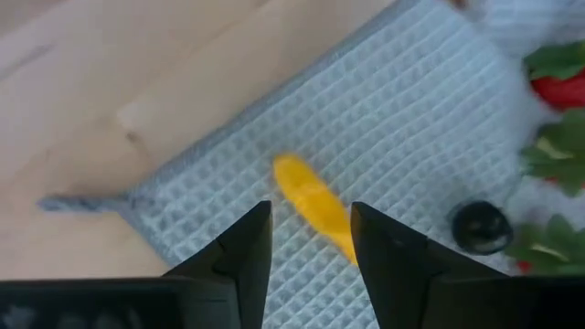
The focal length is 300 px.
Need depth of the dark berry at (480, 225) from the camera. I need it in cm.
13.6 cm

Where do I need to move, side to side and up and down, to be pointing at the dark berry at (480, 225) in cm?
Right: 7.7 cm, down: 1.8 cm

